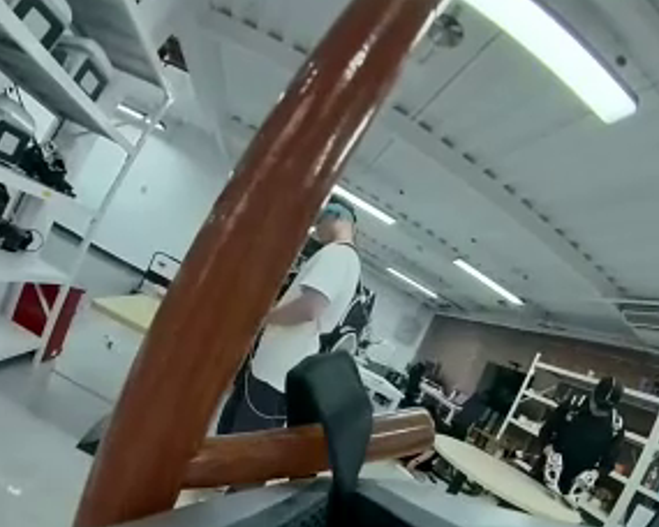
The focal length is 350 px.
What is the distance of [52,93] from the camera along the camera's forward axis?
1.272 meters

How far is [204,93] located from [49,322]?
2.777m

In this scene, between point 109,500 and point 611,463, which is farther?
point 611,463

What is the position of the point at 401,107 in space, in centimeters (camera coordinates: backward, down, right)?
(-275.3, -128.5, 57.6)

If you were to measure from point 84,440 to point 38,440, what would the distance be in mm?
223

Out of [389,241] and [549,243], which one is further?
[389,241]

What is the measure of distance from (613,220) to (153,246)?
5280mm

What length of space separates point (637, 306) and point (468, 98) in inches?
116.59

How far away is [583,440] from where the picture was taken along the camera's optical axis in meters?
1.653

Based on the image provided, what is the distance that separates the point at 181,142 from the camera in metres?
4.747

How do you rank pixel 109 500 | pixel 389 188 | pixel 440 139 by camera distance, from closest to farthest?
pixel 109 500 < pixel 440 139 < pixel 389 188

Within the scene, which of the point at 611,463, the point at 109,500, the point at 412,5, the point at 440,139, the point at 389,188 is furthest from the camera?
the point at 389,188

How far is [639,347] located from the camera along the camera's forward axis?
10.994 feet

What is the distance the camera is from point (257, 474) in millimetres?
94

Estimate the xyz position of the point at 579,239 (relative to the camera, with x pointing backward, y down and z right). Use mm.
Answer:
(-2928, -291, 2371)

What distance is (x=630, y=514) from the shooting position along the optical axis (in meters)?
2.080

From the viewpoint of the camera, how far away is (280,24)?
8.045ft

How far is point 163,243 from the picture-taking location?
15.321ft

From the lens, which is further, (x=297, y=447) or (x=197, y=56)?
(x=197, y=56)

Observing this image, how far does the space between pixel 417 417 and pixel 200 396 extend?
7.5cm

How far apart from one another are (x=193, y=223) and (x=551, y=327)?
524.5cm

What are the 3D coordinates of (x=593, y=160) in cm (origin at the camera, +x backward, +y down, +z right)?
(-204.0, -75.4, 178.2)

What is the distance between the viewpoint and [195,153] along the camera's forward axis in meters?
4.778
